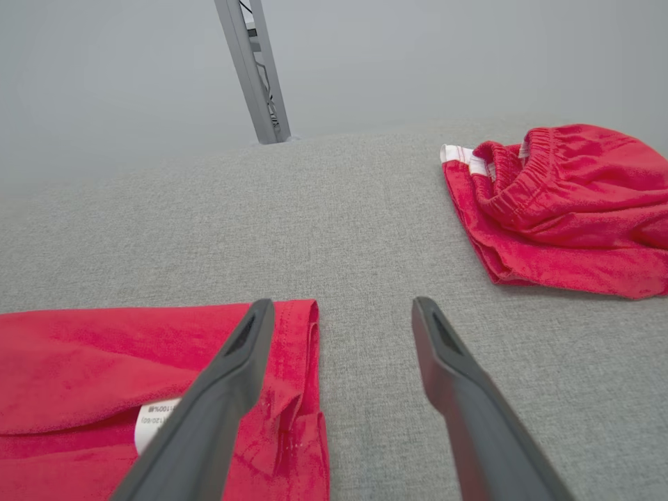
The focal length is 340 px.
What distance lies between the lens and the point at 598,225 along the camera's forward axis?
0.648 feet

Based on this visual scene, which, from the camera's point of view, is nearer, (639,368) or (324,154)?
(639,368)

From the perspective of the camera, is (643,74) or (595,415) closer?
(595,415)

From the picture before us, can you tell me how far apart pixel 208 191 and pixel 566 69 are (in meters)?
0.661

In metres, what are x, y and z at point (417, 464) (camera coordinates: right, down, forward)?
(0.038, 0.098, 0.149)

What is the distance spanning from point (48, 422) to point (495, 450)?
8.27 inches

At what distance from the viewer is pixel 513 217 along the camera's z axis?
21.1cm

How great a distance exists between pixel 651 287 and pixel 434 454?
16.2 cm

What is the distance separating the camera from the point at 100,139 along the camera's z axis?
0.697 meters

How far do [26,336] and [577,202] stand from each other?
0.339 metres

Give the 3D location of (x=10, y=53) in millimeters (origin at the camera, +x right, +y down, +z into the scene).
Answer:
(-553, -337, 589)

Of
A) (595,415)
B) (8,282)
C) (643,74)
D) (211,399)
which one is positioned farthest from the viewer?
(643,74)

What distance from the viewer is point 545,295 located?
20.3cm

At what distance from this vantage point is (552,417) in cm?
15.7

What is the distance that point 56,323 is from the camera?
208mm

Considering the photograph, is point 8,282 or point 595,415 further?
point 8,282

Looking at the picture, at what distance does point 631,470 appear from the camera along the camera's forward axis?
13.9cm

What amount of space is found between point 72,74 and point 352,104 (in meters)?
0.499

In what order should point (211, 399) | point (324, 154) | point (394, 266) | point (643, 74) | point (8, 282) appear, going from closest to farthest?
point (211, 399) < point (394, 266) < point (8, 282) < point (324, 154) < point (643, 74)

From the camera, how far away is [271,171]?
35.3 cm

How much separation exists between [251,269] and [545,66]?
66.5 centimetres

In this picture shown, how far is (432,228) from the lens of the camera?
254mm

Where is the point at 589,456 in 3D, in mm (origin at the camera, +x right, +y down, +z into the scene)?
(116, 94, 144)
